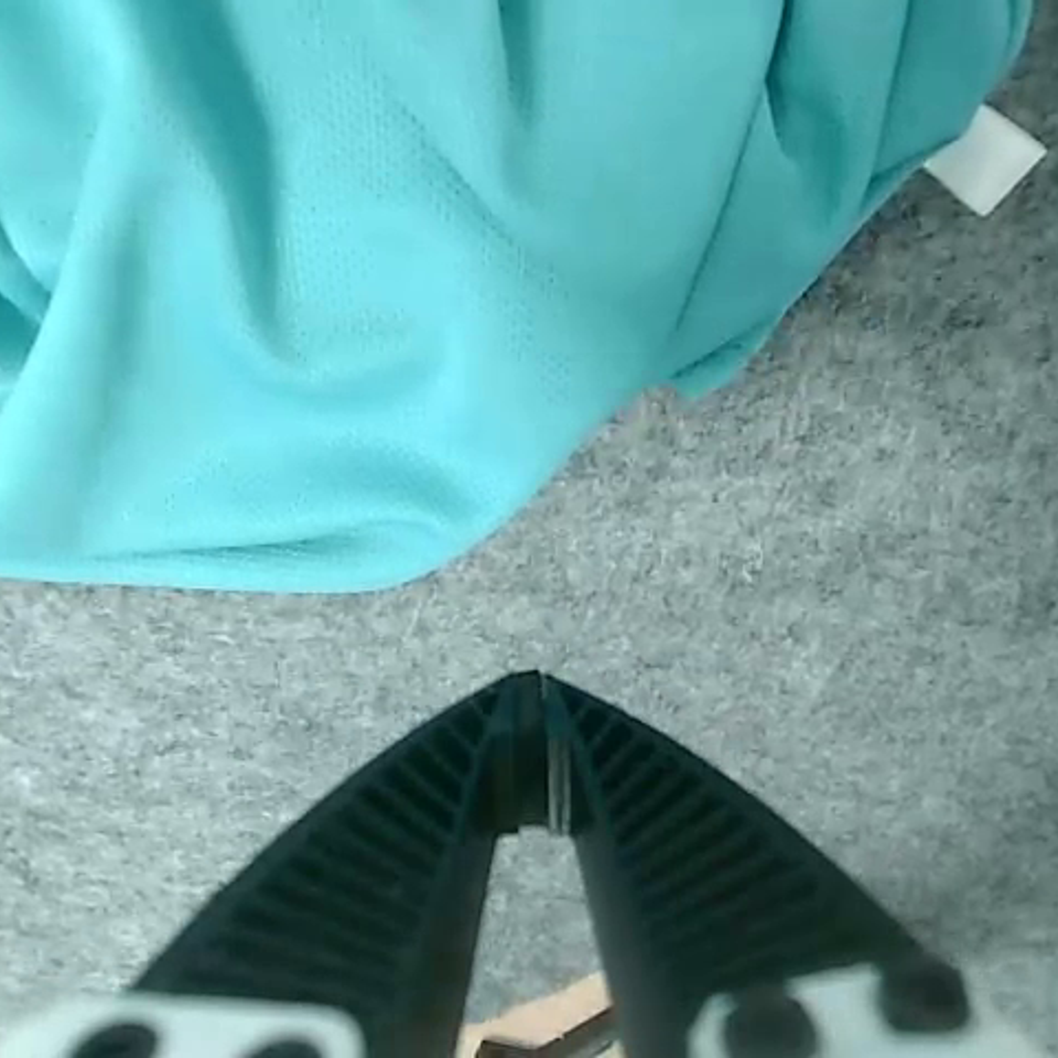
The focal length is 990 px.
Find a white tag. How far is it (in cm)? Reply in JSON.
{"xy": [981, 159], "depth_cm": 15.0}
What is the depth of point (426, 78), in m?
0.12
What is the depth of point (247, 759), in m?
0.21
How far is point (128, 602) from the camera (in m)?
0.19
